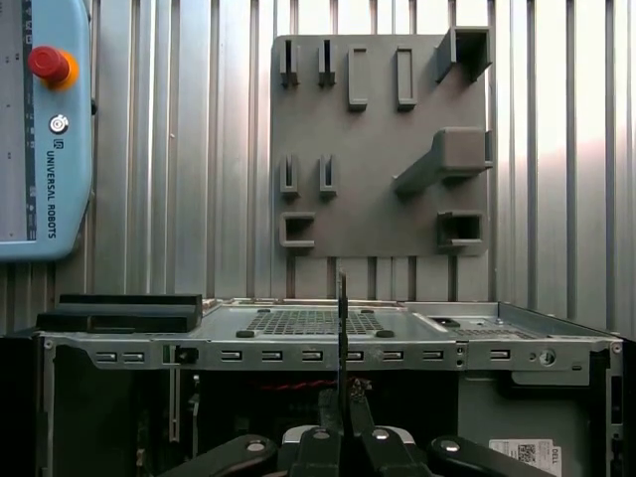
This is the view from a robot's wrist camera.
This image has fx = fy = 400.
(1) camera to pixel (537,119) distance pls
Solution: 38.9 cm
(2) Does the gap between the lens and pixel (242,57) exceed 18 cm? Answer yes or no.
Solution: yes
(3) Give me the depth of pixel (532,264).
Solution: 38.6 cm
